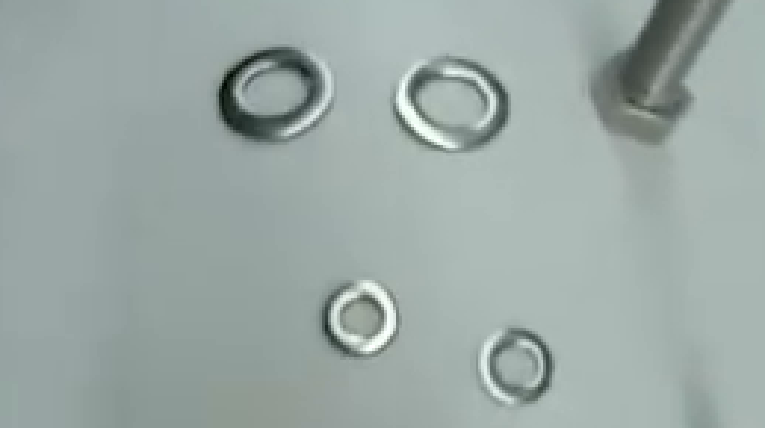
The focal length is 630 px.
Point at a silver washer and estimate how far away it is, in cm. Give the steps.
Location: (444, 69)
Opposite edges: (404, 80), (501, 128)
Span in pixels = √((501 - 404)² + (128 - 80)²) = 108 px
Real span ≈ 3.4 cm
Depth = focal length · real span / span in pixels = 630 · 3.4 / 108 = 19.8 cm
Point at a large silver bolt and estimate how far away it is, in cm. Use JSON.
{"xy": [642, 92], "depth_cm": 17.8}
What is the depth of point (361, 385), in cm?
14.9
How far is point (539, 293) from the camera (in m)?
0.163
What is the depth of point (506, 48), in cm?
20.1
